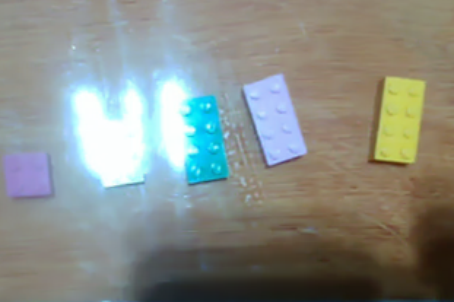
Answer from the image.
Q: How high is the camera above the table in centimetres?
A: 26.3 cm
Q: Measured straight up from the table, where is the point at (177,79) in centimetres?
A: 0.0 cm
